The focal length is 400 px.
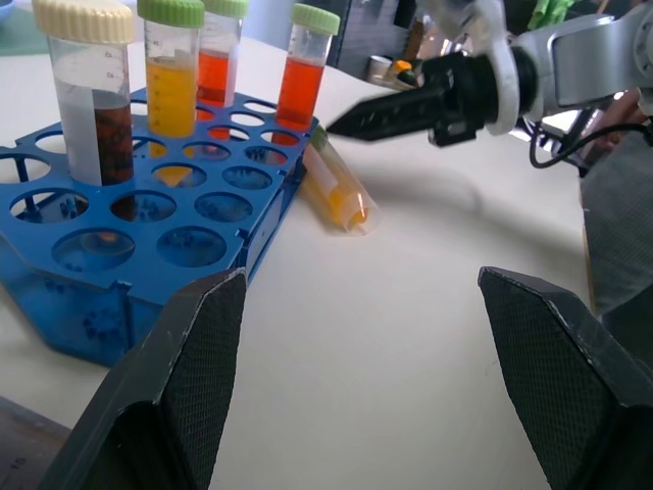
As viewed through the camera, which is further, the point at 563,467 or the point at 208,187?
the point at 208,187

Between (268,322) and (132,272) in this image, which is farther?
(268,322)

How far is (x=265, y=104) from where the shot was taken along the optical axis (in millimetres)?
284

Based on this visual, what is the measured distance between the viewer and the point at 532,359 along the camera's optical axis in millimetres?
78

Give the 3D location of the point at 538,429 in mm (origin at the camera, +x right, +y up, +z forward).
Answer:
(41, -35, 76)

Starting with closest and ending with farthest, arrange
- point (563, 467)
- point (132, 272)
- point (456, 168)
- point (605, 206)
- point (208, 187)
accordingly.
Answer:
point (563, 467) < point (132, 272) < point (208, 187) < point (456, 168) < point (605, 206)

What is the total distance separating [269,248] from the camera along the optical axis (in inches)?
10.22

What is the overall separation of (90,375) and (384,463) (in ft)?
0.41

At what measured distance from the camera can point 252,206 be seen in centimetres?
18.4

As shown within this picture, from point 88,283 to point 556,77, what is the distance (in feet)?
1.01

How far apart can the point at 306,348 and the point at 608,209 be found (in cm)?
67.8

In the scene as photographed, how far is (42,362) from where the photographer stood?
0.16 meters

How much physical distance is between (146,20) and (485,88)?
0.21 m

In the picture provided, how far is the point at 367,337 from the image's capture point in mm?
216

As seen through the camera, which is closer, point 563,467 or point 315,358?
point 563,467

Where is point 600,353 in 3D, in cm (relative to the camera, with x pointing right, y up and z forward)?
(4.3, -1.7, 6.3)

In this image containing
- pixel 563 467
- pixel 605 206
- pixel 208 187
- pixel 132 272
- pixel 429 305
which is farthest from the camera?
pixel 605 206

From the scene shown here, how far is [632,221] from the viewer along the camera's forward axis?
63.0cm

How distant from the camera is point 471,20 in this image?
10.33 inches

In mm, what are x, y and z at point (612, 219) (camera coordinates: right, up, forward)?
(478, 49, 661)

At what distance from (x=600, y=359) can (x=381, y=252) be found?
221 millimetres

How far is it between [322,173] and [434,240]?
0.331 ft

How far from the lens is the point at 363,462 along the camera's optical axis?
159 millimetres
